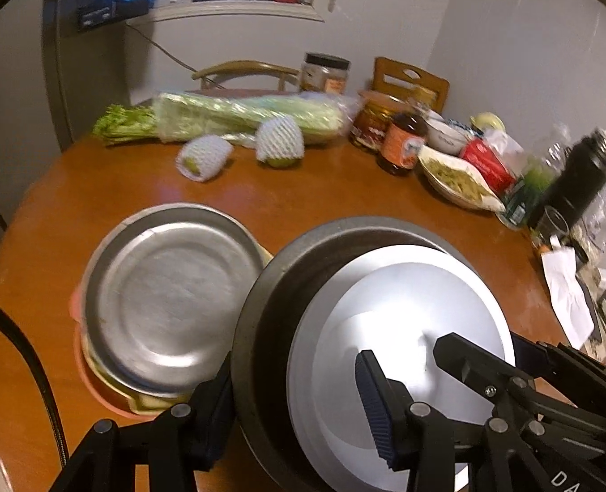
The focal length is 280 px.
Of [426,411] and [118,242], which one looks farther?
[118,242]

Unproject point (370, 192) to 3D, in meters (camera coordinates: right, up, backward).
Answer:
(0.092, 0.075, -0.366)

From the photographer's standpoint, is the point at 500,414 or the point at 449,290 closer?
the point at 500,414

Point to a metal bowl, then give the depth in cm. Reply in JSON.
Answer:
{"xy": [270, 295], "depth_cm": 10.9}

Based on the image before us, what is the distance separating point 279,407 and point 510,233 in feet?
1.644

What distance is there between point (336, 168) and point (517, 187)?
324mm

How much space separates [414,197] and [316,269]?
1.049 feet

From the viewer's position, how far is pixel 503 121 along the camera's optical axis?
2.618ft

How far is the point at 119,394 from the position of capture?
12.5cm

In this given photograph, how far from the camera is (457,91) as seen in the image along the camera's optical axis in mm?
1022

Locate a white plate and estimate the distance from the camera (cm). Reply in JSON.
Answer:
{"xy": [400, 331], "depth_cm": 13.5}

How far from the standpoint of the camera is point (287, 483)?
0.241ft

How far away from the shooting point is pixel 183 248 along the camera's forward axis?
197 millimetres

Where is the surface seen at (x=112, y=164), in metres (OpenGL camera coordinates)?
(-0.285, 0.135, -0.330)

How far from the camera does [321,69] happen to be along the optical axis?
1.536ft

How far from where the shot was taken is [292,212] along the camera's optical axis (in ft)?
1.007

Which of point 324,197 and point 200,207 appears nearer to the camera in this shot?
point 200,207

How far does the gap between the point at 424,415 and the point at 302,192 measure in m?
0.297

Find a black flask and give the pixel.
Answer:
(583, 175)

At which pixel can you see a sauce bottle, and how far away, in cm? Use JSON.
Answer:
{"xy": [400, 146], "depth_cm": 37.8}

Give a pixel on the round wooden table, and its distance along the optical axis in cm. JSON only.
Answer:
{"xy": [306, 197], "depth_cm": 32.9}

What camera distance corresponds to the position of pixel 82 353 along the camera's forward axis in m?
0.132
